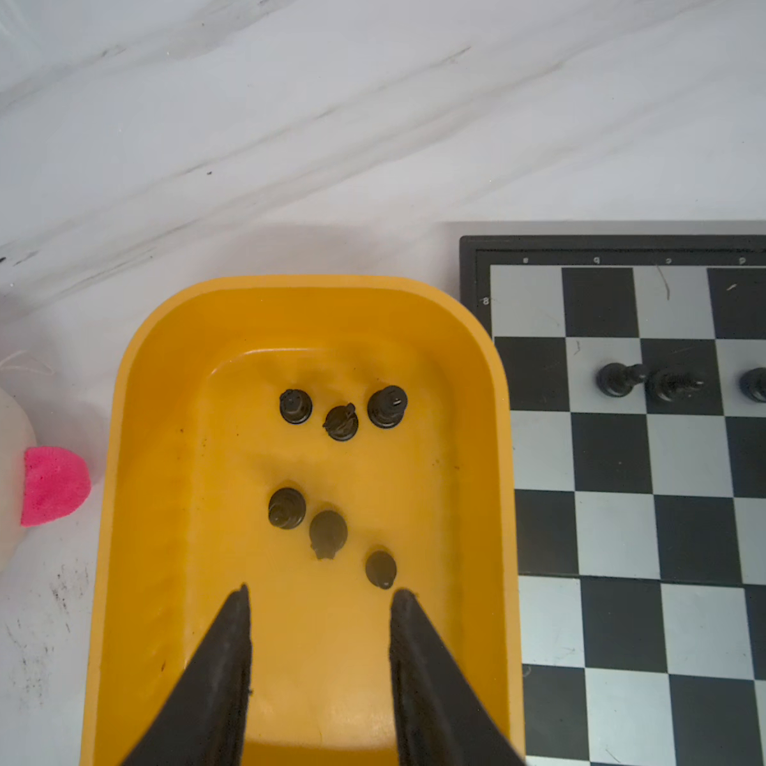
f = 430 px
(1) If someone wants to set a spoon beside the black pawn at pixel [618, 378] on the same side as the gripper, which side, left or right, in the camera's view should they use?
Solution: left
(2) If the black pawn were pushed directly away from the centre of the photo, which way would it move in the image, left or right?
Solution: right
